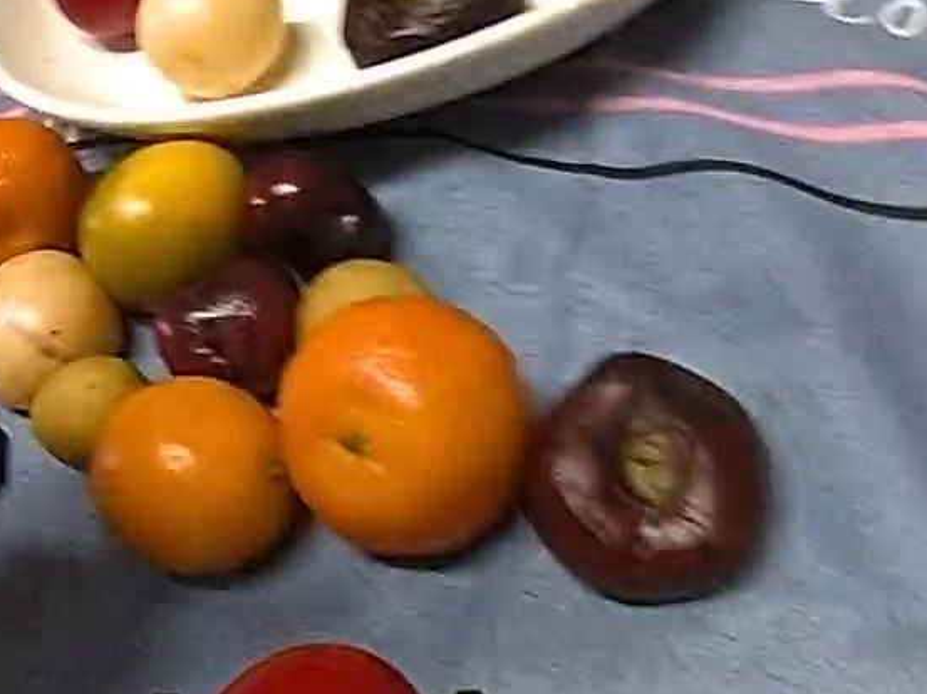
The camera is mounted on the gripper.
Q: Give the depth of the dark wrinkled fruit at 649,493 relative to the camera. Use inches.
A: 6.3 inches.
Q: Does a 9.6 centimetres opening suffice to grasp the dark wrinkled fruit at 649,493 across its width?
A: Yes.
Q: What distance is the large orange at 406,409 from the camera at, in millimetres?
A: 163 millimetres.
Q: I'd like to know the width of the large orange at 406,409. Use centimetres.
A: 4.1 centimetres.
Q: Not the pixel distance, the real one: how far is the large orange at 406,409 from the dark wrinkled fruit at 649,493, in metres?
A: 0.042 metres.
